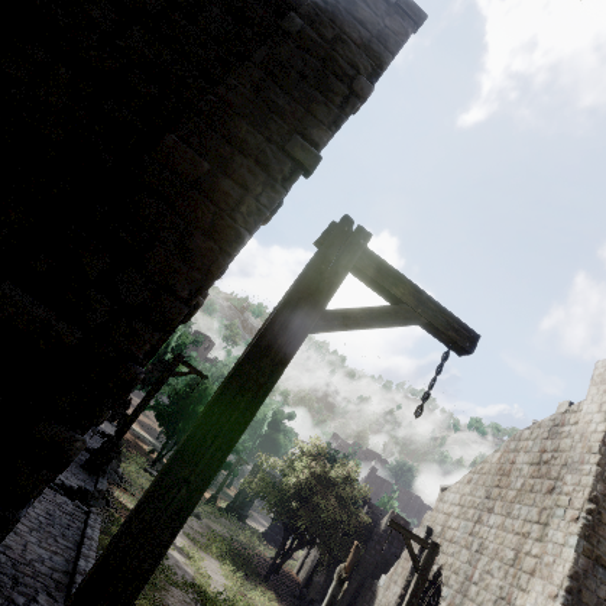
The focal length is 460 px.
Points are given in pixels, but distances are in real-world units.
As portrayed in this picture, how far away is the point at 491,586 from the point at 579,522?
171 inches

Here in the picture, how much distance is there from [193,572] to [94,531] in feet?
30.8

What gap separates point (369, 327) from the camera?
11.6ft

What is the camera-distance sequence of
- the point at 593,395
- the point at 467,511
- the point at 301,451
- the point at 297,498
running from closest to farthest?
1. the point at 593,395
2. the point at 467,511
3. the point at 297,498
4. the point at 301,451

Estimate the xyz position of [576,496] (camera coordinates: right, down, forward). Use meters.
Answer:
(7.84, 5.47, 12.90)

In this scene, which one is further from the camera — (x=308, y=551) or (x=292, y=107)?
(x=308, y=551)

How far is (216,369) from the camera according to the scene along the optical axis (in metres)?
67.4

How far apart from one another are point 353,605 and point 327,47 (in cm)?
2625

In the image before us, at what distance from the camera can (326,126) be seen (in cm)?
541

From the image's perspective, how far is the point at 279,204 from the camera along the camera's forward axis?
19.8 ft

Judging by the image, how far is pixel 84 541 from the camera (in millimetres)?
10423

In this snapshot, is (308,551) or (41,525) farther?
(308,551)

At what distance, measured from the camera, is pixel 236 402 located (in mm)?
3115

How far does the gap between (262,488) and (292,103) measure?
25.9 meters

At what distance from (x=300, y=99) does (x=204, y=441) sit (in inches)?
160

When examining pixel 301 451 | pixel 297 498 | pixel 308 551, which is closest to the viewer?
pixel 297 498

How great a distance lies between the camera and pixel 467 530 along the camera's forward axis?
1817 centimetres

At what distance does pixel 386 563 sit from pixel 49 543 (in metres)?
20.1

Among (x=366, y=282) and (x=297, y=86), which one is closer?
(x=366, y=282)

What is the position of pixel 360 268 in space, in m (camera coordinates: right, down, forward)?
(0.46, -0.29, 3.57)

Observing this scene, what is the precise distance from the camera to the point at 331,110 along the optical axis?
547 centimetres

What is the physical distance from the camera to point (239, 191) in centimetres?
495

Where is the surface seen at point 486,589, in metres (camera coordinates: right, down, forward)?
(6.00, 9.13, 15.19)
